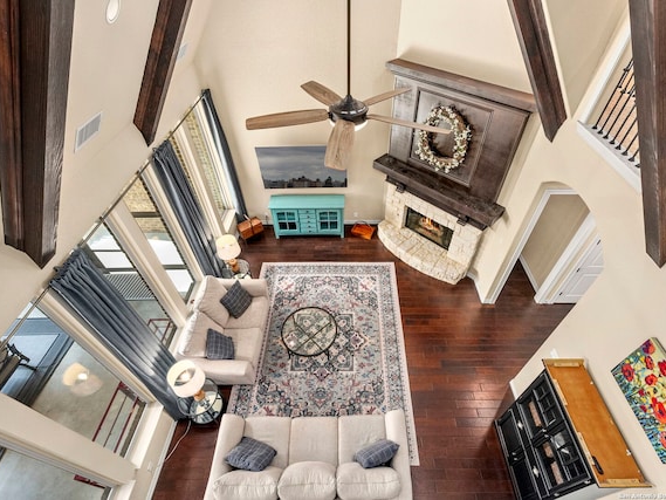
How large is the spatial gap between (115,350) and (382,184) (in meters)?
5.14

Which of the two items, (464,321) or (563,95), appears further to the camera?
(464,321)

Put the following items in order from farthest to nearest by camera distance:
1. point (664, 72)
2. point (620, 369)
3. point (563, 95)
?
point (563, 95), point (620, 369), point (664, 72)

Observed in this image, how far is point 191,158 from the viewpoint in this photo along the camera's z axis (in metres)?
5.44

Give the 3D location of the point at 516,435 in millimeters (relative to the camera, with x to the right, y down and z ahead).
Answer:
(2110, 2121, 3750)

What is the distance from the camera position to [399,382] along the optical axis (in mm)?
4751

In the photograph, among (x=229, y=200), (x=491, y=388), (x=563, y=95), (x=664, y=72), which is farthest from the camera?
(x=229, y=200)

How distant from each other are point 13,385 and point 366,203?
5770mm

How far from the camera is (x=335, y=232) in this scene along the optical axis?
7.00 m

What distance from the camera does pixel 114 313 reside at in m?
3.33

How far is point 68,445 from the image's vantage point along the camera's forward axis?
2.89 metres

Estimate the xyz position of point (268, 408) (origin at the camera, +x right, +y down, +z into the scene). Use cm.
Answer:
(-87, 216, 458)

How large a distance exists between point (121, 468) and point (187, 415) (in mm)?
939

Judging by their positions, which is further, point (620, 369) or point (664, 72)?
point (620, 369)

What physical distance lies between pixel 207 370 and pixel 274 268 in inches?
95.4

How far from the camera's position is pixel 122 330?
11.3ft

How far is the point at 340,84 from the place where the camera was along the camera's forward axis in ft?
17.6

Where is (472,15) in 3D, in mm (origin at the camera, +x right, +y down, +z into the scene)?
(1667, -2795, 3923)

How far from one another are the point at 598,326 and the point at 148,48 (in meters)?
5.06

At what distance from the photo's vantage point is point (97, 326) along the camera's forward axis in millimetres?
3153

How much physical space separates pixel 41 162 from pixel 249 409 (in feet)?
12.3

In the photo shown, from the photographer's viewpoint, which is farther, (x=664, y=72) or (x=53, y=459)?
(x=53, y=459)

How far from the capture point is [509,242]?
15.7ft
